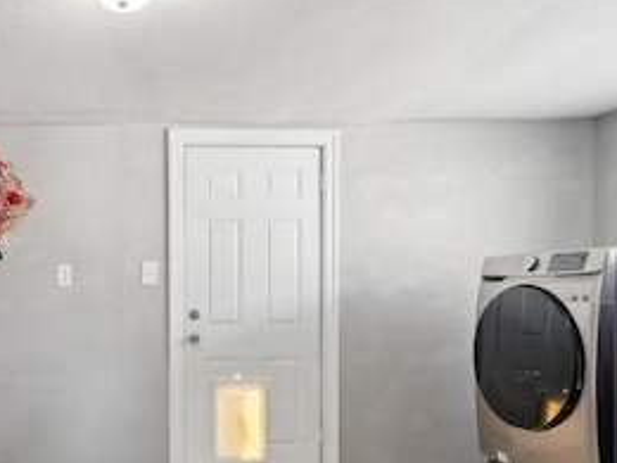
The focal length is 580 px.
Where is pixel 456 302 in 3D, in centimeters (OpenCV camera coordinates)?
(75, 42, 354)

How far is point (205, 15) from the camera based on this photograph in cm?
202

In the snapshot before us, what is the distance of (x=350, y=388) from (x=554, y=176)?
162cm

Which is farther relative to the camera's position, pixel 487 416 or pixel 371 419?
pixel 371 419

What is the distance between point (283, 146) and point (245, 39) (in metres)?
1.13

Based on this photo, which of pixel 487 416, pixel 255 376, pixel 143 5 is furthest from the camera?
pixel 255 376

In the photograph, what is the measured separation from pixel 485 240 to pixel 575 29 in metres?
1.35

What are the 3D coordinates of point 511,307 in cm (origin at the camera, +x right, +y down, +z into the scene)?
(75, 32, 261)

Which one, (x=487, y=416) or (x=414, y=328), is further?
(x=414, y=328)

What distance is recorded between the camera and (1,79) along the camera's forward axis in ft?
7.60

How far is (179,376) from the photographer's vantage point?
9.99 feet

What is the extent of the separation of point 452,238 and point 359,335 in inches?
29.4

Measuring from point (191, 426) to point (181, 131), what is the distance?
162 cm

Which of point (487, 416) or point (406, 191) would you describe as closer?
point (487, 416)

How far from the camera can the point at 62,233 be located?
2935mm

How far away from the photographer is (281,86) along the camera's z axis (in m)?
2.79

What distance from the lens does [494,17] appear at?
7.65 feet

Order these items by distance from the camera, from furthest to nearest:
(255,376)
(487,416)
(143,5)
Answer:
(255,376) > (487,416) > (143,5)

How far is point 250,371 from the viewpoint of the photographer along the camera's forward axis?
3.19m

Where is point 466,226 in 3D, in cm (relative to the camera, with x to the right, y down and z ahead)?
(80, 0, 361)

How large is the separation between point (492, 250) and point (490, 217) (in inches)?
7.3

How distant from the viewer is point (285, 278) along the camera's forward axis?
3.29 metres

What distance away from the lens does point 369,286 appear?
3.43m
